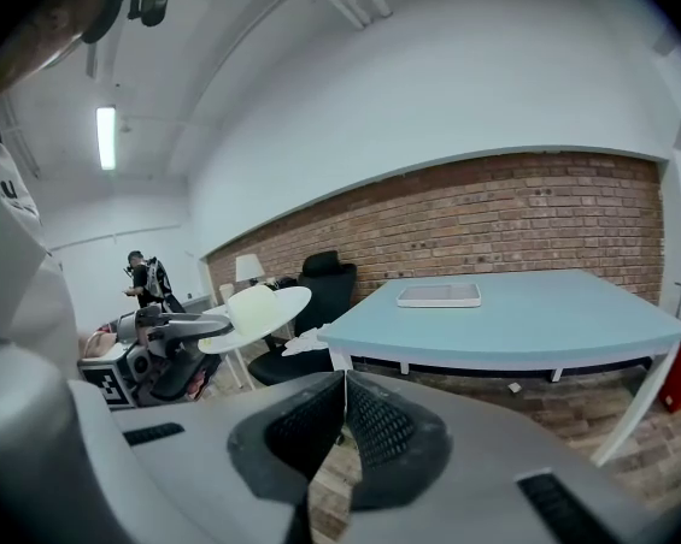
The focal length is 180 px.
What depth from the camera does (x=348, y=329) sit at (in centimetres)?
58.5

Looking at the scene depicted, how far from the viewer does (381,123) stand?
928 millimetres

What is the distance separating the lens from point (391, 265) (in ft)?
4.036

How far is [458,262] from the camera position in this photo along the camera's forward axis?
3.234 ft

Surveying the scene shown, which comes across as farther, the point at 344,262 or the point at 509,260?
the point at 344,262

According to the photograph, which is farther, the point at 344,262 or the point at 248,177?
the point at 248,177

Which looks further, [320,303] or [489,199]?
[320,303]

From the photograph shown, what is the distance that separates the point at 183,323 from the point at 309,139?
4.930 ft

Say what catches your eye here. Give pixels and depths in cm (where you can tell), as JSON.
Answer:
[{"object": "plate", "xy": [258, 312], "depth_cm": 19.1}, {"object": "table", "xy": [529, 314]}]

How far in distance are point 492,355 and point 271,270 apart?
200.7 cm

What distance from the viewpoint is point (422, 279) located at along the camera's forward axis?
42.12 inches

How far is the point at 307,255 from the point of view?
1632 millimetres

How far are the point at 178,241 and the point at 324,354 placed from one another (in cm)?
356.7

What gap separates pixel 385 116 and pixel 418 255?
2.970ft

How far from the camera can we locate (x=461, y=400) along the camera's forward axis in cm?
6.0

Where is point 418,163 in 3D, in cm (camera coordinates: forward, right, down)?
(88.3, 42.9, -61.1)

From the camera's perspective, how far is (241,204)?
184.0cm

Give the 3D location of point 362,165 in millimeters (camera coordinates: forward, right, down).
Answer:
(1062, 133, -677)
